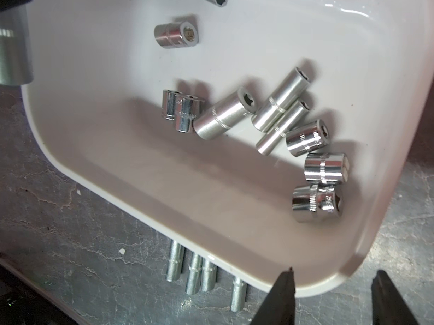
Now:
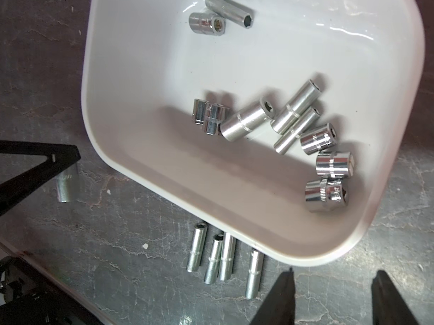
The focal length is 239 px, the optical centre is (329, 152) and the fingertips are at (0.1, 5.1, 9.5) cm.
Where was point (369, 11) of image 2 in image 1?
out of view
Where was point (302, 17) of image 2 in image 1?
out of view
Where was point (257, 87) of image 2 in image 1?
[235, 76]
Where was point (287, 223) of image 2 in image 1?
[271, 235]
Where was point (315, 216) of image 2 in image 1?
[304, 226]
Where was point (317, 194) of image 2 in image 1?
[305, 203]
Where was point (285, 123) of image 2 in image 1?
[268, 119]
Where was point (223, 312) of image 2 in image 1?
[209, 322]
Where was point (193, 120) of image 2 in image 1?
[163, 114]
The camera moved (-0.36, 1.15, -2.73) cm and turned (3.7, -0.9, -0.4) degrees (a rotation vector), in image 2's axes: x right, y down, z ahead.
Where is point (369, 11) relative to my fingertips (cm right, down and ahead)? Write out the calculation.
In image 1: out of view, so can't triangulate
Depth ≈ 14.0 cm
Right of the camera ≈ 2.3 cm
Down from the camera ≈ -7.7 cm
Offset = (right, down, depth) − fingertips = (2.3, -7.7, 14.0) − (0.1, 5.1, 9.5) = (2.2, -12.8, 4.5) cm
If I closed now, would that point be between the fingertips? no
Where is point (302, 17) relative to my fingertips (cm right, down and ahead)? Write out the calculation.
In image 1: out of view, so can't triangulate
Depth ≈ 19.2 cm
Right of the camera ≈ -2.2 cm
Down from the camera ≈ -10.1 cm
Offset = (right, down, depth) − fingertips = (-2.2, -10.1, 19.2) − (0.1, 5.1, 9.5) = (-2.3, -15.2, 9.7) cm
If I closed now, would that point be between the fingertips? no
